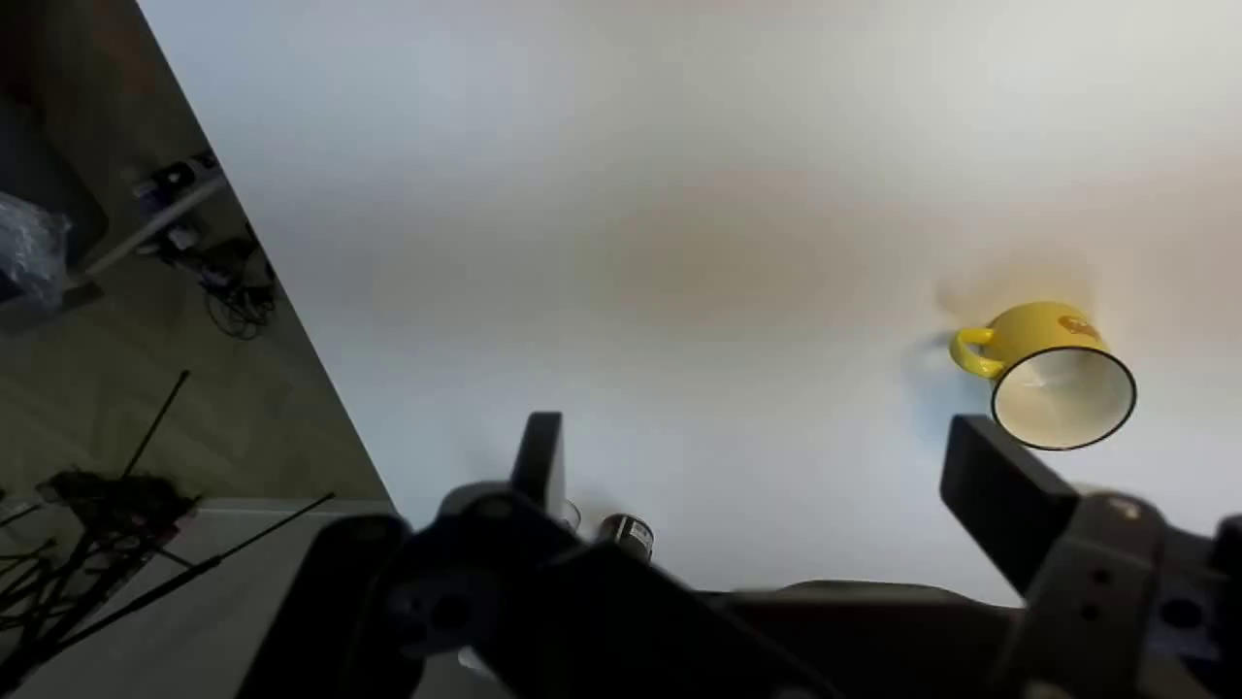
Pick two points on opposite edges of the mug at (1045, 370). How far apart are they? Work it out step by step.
Real span ~ 11.7 cm
Opposite edges: (1005, 312), (1094, 442)
Span in pixels = sqrt((1094 - 1005)**2 + (442 - 312)**2) = 158 px
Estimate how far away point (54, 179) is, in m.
1.093
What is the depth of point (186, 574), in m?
1.882
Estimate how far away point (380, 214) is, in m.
0.682
